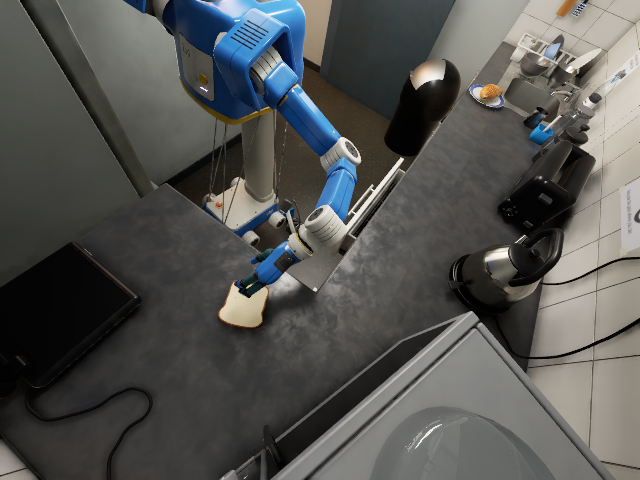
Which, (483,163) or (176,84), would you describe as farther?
(176,84)

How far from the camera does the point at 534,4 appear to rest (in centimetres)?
177.7

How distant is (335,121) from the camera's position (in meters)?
2.60

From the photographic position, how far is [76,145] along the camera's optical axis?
646mm

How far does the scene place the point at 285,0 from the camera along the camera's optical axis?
2.564 ft

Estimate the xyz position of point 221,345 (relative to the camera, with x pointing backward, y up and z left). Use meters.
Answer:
(-0.636, -0.250, 0.233)

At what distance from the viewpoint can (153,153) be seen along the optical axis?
63.60 inches

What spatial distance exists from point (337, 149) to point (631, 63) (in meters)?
1.71

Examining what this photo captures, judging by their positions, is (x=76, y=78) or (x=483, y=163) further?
(x=483, y=163)

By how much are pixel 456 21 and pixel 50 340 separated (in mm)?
2881

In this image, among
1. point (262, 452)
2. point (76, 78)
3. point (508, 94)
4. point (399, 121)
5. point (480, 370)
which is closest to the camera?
point (480, 370)

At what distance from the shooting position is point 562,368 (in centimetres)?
65.2

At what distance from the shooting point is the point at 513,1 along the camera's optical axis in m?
1.82

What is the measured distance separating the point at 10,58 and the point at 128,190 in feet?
1.32

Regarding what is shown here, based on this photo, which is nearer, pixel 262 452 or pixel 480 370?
pixel 480 370

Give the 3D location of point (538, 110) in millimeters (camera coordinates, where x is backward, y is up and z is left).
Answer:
(-1391, 669, -1130)

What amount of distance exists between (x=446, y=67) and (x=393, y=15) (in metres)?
0.66

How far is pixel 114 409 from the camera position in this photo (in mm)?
543

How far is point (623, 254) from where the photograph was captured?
696mm

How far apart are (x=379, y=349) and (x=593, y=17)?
8.144 feet

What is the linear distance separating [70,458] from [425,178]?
1.23 meters

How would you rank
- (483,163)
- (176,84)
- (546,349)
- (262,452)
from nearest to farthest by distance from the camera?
(262,452), (546,349), (483,163), (176,84)

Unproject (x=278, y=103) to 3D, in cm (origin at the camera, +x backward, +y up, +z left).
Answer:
(-74.5, 37.8, 11.5)
